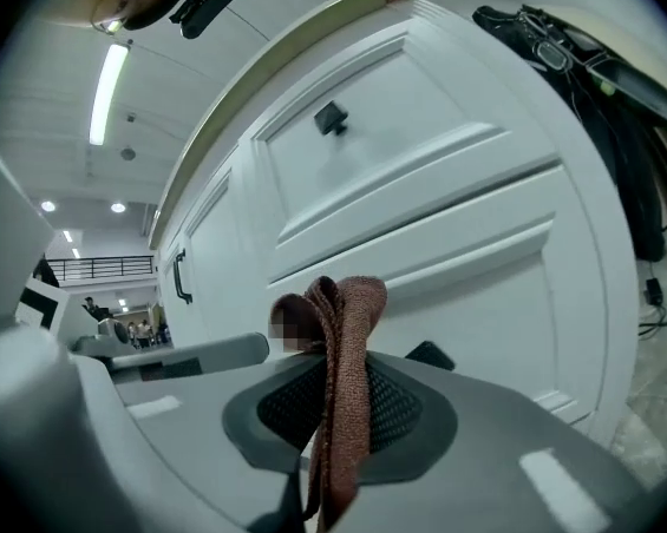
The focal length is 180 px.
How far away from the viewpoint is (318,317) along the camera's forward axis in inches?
3.76

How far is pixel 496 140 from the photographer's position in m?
0.079

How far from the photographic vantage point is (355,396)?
3.02 inches

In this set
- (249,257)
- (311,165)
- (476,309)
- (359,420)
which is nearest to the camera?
(359,420)

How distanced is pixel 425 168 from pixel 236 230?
236 millimetres

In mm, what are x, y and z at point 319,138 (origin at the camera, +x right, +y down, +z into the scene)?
(-17, -131, 160)

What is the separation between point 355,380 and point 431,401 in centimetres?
4.1

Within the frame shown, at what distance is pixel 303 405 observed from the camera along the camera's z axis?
7.4cm

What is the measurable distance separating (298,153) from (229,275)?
19.7cm

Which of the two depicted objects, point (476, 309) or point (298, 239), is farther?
point (298, 239)

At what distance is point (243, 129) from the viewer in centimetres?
23.1

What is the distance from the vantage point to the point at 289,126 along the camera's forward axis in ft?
0.586

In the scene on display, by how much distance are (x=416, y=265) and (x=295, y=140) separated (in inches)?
7.21

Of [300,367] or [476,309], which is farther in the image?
[476,309]

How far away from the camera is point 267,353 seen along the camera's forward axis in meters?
0.128

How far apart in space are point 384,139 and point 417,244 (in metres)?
0.094

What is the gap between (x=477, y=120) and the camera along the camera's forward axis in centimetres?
8.5

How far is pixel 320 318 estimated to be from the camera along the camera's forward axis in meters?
0.095

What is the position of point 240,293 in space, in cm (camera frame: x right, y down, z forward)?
(-13.2, 3.7, 23.9)

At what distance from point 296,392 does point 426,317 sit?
10.1 cm

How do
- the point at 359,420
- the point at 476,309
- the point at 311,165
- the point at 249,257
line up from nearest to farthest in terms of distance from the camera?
1. the point at 359,420
2. the point at 476,309
3. the point at 311,165
4. the point at 249,257

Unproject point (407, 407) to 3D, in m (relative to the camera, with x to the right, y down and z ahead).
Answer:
(0.027, 0.055, 0.054)

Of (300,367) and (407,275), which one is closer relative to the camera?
(300,367)
